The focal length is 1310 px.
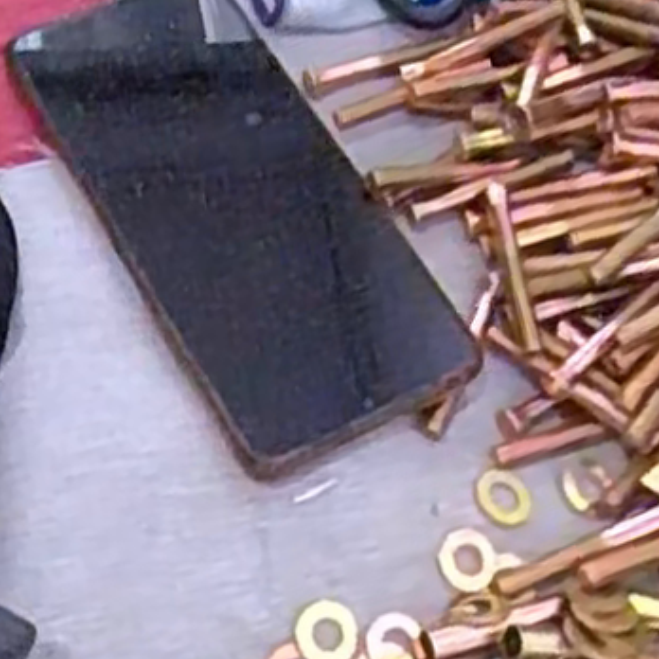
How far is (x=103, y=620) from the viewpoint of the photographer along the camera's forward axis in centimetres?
34.2

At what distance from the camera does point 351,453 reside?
1.204 feet

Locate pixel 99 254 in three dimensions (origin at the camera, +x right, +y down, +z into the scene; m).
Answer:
(-0.068, -0.022, 0.384)

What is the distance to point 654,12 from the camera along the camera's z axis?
16.58 inches

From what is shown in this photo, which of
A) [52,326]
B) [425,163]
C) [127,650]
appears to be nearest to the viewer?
[127,650]

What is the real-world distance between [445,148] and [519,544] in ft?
0.413

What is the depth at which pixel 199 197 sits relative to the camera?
1.272 feet

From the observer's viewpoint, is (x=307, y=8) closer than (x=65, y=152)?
No

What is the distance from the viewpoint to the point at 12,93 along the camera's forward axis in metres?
0.403

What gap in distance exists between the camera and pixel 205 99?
0.397 meters

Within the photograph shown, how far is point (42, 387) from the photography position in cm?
36.6

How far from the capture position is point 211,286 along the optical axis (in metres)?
0.381

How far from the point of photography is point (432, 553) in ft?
1.191

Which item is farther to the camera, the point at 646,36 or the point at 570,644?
the point at 646,36

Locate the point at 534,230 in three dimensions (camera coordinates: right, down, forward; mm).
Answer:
(64, -31, 407)

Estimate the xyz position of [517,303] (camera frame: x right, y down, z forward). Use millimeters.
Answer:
(56, -8, 396)

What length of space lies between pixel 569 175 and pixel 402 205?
54 mm

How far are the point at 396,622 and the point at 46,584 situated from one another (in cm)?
9.2

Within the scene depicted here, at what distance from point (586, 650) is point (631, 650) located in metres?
0.012

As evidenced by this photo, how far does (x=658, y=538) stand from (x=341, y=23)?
0.194 meters

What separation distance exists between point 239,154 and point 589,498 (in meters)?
0.143

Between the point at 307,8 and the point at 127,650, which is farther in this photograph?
the point at 307,8

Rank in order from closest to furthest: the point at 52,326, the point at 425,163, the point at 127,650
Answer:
1. the point at 127,650
2. the point at 52,326
3. the point at 425,163
